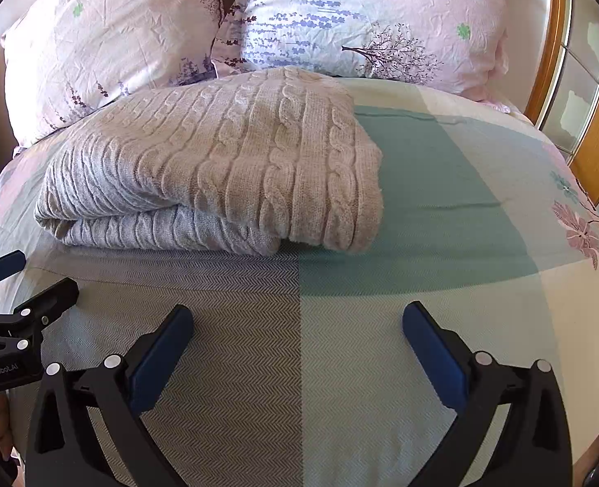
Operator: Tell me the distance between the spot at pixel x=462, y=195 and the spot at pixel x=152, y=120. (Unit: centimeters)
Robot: around 22.2 centimeters
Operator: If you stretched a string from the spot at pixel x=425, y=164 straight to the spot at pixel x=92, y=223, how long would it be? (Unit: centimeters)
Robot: around 25.7 centimeters
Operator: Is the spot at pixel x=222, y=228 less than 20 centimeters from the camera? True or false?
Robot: true
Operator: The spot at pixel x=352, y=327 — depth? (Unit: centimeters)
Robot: around 11.2 centimeters
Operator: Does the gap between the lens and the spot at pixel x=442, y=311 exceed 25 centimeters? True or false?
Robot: false
